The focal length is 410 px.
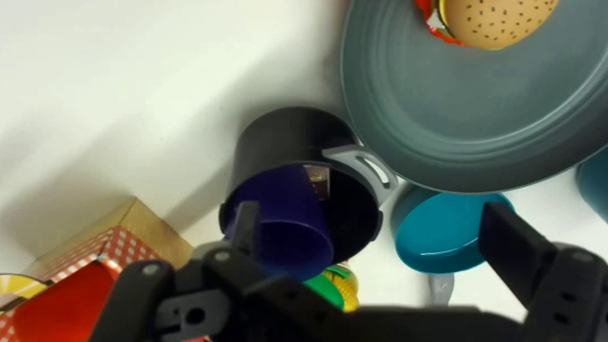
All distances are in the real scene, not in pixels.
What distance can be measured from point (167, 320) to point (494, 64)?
317mm

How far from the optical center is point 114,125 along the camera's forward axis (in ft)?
1.101

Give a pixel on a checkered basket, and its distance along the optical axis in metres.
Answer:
(127, 246), 0.312 metres

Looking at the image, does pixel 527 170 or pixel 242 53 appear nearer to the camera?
pixel 242 53

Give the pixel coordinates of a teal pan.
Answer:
(443, 234)

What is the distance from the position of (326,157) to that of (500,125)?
0.182 metres

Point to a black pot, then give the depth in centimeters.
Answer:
(287,137), 28.9 centimeters

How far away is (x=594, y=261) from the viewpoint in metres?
0.116

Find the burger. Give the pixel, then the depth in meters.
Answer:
(505,3), 0.236 meters

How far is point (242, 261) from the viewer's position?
0.373 ft

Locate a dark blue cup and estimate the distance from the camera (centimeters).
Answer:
[290, 240], 31.2 centimeters

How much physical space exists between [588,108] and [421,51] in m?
0.151

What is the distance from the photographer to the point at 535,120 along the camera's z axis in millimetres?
356

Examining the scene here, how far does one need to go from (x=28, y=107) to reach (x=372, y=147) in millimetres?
278

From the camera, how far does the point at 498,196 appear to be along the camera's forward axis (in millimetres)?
411

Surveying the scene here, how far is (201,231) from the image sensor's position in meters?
0.407

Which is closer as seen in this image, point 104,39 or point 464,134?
point 104,39

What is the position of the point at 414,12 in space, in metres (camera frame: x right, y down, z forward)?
(0.080, -0.116, 0.300)

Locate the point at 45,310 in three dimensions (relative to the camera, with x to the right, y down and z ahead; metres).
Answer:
(-0.194, 0.104, 0.302)

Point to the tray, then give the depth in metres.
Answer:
(466, 100), 0.344 metres

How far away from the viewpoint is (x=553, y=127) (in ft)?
1.167

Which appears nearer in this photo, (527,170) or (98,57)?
(98,57)

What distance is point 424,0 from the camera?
0.274 m
